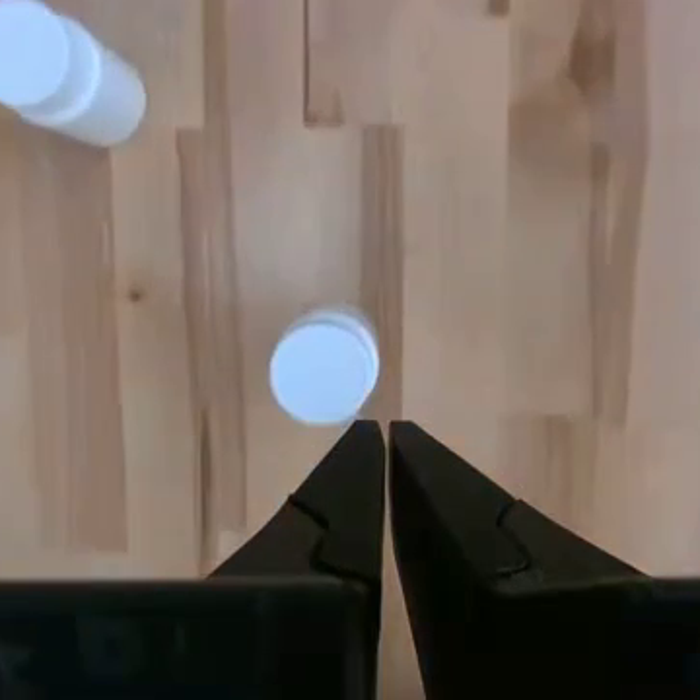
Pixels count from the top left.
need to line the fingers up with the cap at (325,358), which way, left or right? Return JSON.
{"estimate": "left"}
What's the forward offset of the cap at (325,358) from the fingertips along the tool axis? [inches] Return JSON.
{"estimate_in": 4.2}
